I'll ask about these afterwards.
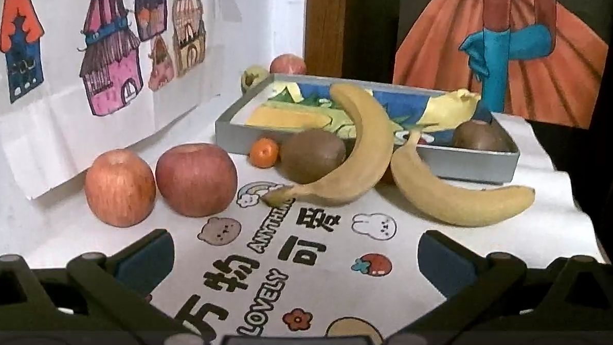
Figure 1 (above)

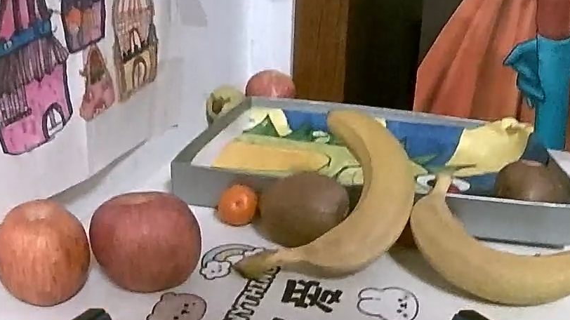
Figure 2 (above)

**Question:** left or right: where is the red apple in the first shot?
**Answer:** Left

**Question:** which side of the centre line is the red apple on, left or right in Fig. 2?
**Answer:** Left

